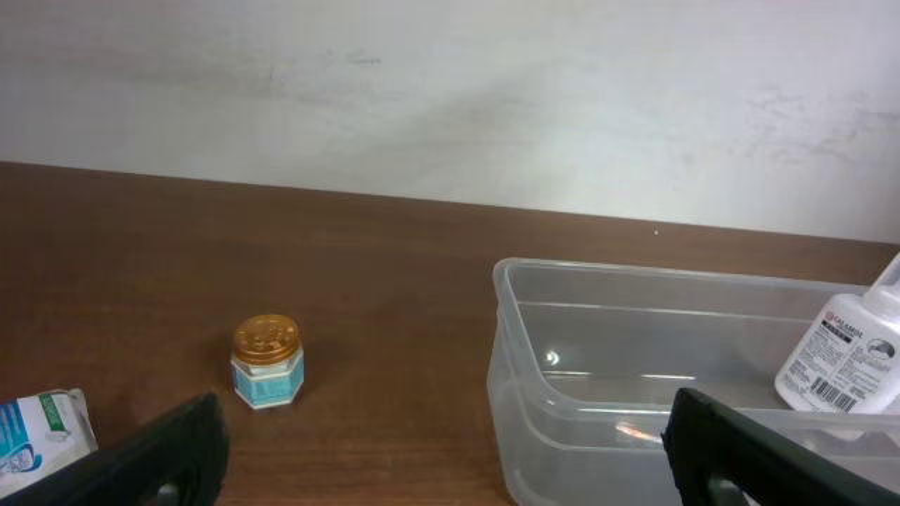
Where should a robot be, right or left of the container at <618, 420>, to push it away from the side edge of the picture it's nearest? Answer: Right
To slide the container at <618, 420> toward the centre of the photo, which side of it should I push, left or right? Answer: Right
